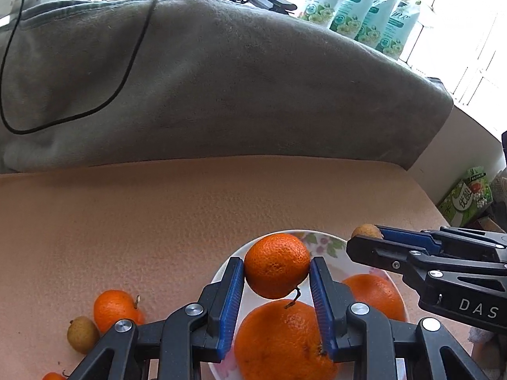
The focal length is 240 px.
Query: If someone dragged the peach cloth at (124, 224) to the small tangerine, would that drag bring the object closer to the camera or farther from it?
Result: Closer
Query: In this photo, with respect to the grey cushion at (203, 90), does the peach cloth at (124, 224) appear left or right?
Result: Left
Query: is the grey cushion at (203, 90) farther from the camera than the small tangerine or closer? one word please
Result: Farther
